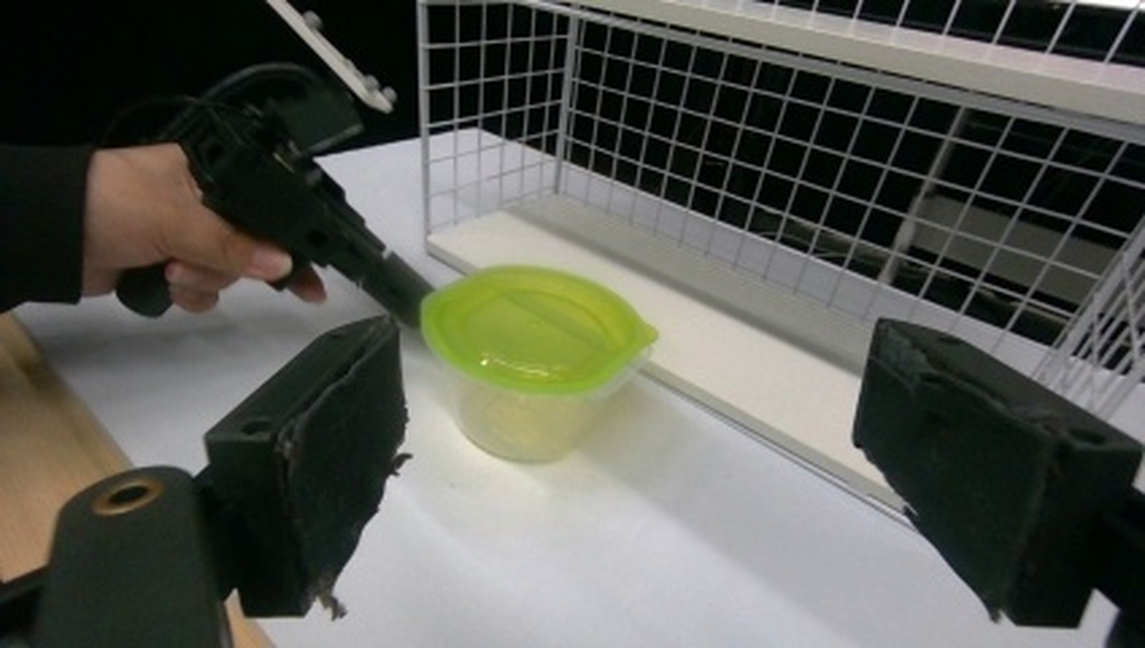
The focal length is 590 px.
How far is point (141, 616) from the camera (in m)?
0.046
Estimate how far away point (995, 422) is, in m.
0.068
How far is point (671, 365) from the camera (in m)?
0.348
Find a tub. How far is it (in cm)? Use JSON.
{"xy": [533, 357], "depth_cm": 27.2}
